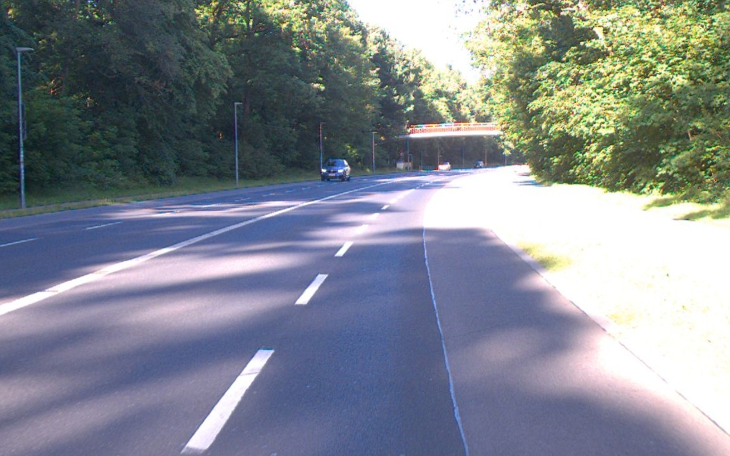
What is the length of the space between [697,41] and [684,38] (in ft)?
1.40

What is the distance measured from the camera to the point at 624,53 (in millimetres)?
35094

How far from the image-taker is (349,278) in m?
14.8

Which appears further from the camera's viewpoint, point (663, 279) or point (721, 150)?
point (721, 150)

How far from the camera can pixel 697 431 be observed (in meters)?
6.55

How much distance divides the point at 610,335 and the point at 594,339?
0.71ft

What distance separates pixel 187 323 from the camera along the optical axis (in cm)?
1078

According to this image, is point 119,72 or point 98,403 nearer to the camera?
point 98,403

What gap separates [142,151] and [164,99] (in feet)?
10.1

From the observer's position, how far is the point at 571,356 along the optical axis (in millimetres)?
8939

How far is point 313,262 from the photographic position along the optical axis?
16.8 metres

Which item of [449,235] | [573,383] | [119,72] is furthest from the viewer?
[119,72]

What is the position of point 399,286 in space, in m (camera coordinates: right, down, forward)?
(0.44, 0.71, 13.87)

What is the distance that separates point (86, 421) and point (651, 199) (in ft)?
102

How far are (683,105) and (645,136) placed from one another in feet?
14.8

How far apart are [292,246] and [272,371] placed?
1180cm

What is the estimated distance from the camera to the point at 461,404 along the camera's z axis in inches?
278

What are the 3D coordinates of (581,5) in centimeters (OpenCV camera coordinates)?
(858, -842, 4259)

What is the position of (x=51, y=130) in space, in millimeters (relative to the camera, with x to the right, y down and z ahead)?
(-12664, -3791, 44771)

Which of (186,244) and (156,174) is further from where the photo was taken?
(156,174)

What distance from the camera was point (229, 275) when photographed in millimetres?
15055

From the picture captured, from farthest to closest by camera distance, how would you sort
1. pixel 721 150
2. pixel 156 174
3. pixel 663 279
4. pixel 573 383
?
pixel 156 174
pixel 721 150
pixel 663 279
pixel 573 383

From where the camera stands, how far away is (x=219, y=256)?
59.3 ft
